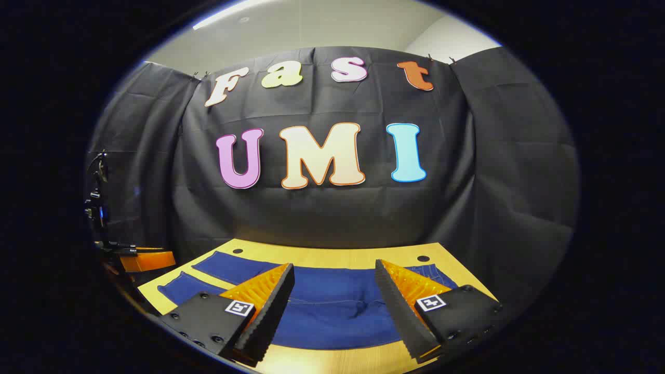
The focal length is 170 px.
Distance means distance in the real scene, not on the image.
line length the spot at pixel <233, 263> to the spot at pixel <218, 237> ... 11.1 inches
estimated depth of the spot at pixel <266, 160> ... 27.7 inches
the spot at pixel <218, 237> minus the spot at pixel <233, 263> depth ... 7.0 inches
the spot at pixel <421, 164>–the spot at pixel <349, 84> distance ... 23.3 inches
